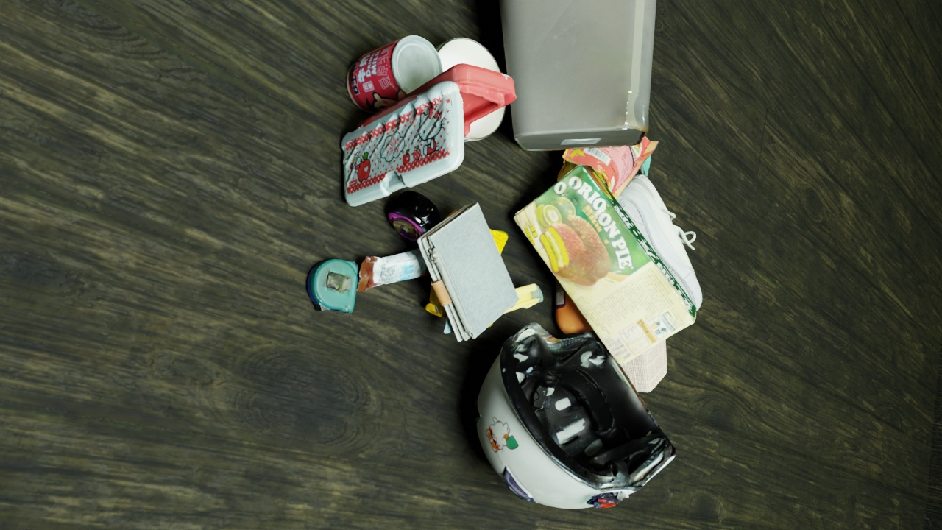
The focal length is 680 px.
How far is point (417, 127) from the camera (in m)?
0.631
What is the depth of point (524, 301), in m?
0.815
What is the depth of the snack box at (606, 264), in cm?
86.7
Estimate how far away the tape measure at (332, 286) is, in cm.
71.2
